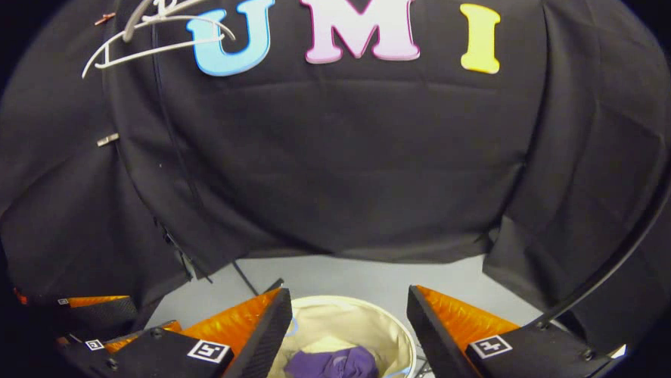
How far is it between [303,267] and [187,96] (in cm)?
106.3

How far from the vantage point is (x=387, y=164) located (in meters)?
0.825

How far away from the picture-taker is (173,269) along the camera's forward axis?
42.65 inches

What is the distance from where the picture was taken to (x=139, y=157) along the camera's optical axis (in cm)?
72.6

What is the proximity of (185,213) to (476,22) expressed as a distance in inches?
54.20

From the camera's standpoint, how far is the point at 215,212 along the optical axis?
3.170ft

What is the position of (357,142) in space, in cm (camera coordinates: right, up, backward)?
(7.1, 17.3, -77.4)

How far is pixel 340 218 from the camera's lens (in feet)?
3.322

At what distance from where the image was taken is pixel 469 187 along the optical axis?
0.885m

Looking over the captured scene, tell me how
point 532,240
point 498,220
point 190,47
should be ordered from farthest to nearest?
point 498,220 > point 532,240 > point 190,47

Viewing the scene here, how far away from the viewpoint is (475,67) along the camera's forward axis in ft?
1.870

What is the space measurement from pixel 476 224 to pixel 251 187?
40.95 inches

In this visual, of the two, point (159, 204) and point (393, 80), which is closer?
point (393, 80)

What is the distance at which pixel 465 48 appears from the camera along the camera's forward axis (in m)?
0.535

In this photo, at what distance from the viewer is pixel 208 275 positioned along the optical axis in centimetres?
120.8

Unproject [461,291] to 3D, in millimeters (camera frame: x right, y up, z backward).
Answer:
(618, -579, -986)

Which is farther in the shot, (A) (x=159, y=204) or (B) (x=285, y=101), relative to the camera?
(A) (x=159, y=204)

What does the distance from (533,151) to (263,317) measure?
1059 millimetres

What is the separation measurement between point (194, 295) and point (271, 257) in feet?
1.877

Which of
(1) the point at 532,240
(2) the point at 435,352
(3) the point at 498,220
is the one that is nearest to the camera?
(2) the point at 435,352

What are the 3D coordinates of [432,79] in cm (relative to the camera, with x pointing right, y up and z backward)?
(28.6, 37.2, -61.5)

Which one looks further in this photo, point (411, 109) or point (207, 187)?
point (207, 187)

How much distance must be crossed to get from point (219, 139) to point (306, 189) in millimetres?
385
